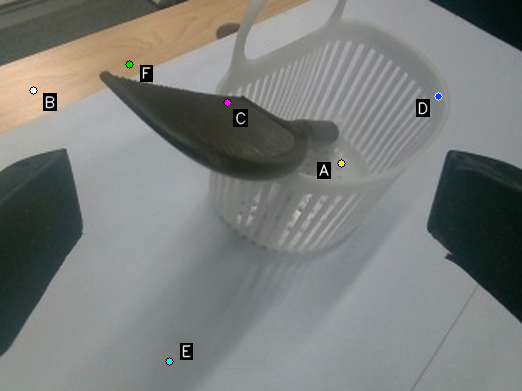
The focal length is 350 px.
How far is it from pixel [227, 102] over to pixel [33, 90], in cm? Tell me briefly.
Around 23.8 cm.
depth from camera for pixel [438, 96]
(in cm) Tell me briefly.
Roughly 20.4 cm from the viewpoint.
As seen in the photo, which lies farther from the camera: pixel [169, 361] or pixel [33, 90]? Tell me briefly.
Pixel [33, 90] is the farther one.
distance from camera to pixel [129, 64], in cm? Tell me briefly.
33.5 cm.
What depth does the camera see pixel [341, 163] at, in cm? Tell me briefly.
Looks like 28.1 cm.
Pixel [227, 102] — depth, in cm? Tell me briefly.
Roughly 15.4 cm from the viewpoint.
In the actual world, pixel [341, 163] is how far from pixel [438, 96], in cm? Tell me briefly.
It's about 9.0 cm.
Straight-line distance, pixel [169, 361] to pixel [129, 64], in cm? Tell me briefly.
Estimated: 27.6 cm.
